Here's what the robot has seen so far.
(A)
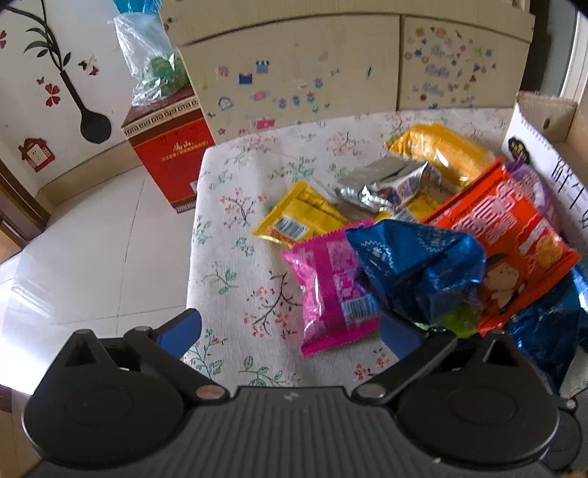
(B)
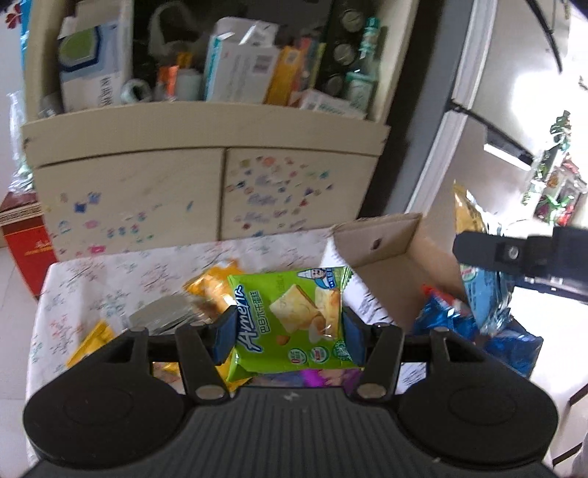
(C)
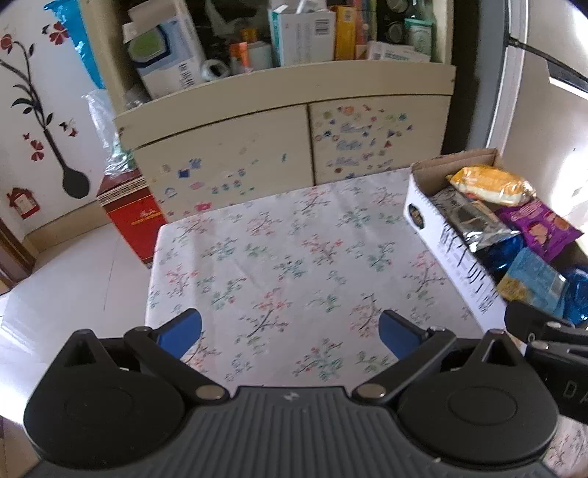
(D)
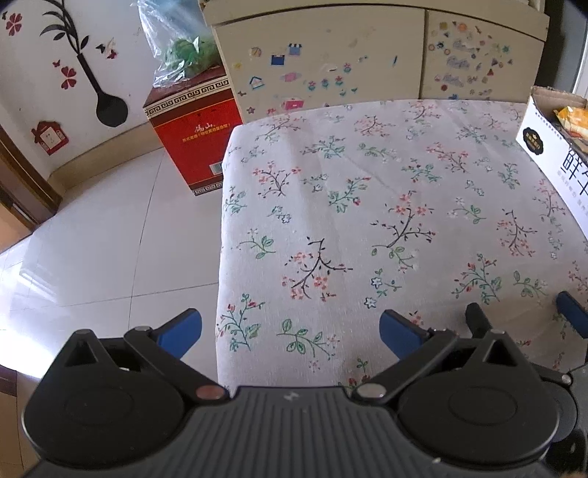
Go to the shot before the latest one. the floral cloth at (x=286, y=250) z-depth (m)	0.372
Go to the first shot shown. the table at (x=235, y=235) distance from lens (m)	0.253
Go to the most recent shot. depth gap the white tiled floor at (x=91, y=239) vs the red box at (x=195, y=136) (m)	0.159
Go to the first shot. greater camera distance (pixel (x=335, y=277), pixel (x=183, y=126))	pixel (x=183, y=126)
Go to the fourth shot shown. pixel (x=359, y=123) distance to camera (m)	0.321
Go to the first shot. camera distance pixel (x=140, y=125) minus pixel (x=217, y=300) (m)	0.244
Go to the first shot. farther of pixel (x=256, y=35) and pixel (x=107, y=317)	pixel (x=107, y=317)
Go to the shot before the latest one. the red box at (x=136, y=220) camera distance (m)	0.625
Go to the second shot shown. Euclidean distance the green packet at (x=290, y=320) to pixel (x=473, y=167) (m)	0.485
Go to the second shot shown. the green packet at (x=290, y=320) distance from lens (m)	0.135
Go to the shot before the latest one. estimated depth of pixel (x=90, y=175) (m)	0.790
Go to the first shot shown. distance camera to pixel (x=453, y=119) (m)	0.322
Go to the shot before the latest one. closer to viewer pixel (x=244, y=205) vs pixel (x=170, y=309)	pixel (x=170, y=309)
